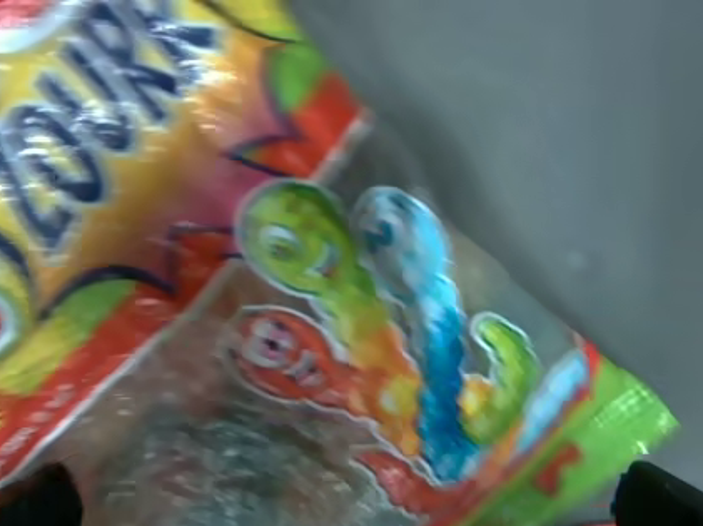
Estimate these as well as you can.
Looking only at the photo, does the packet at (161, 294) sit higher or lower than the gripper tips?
In the photo, the packet at (161, 294) appears higher than the gripper tips.

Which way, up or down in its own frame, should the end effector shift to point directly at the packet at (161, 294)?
Move the gripper up.

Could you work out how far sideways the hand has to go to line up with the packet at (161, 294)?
Should be 38mm left.

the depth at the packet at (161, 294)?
Roughly 109mm.

